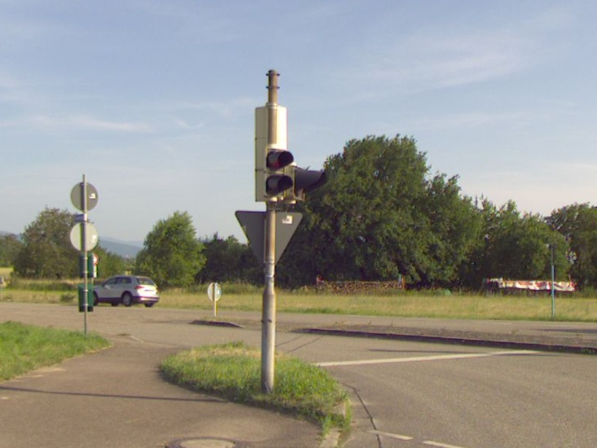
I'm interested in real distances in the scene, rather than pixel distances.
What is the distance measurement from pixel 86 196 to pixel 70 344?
11.4ft

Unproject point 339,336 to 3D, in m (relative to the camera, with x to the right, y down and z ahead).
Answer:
(1.06, 2.82, 20.95)

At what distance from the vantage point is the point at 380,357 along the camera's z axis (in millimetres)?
15164

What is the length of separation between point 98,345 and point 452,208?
6615cm

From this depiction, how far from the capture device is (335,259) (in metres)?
77.9

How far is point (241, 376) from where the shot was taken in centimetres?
1000

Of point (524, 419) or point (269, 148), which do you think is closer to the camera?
point (524, 419)

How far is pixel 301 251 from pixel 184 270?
45.9 feet

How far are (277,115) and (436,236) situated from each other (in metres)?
69.9

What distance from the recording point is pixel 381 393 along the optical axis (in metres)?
10.5

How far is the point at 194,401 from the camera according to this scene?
936cm

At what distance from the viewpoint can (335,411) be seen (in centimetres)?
834

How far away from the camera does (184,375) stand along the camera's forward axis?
1123 centimetres

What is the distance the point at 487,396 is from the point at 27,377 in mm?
6409

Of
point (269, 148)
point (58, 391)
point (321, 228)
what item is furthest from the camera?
point (321, 228)

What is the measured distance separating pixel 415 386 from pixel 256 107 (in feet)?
14.1

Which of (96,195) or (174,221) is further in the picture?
(174,221)

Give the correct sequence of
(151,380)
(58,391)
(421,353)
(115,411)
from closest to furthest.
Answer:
(115,411), (58,391), (151,380), (421,353)

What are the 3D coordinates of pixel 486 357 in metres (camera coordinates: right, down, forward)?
(3.63, 2.47, 15.65)

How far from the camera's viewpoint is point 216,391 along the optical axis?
1010 cm

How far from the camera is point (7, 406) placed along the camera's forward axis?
878 centimetres

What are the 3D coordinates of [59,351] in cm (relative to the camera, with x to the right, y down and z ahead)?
(-419, 215, 1391)

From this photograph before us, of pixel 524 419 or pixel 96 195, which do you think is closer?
pixel 524 419
